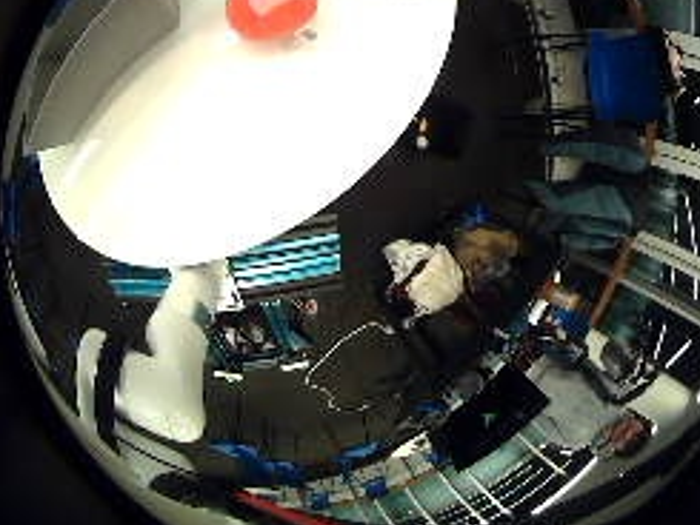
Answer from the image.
- Nearer to camera: the point at (544, 186), or the table seen at (221, 144)?
- Pretty sure it's the table seen at (221, 144).
- Tell which is farther away: the point at (438, 106) or the point at (344, 295).
- the point at (344, 295)
- Which is farther away in this picture, the point at (270, 198) or the point at (264, 261)?
- Probably the point at (264, 261).
- Is the separation between the point at (238, 218) and the camera under 20 cm? Write 1 for yes and 0 for no.
- 0
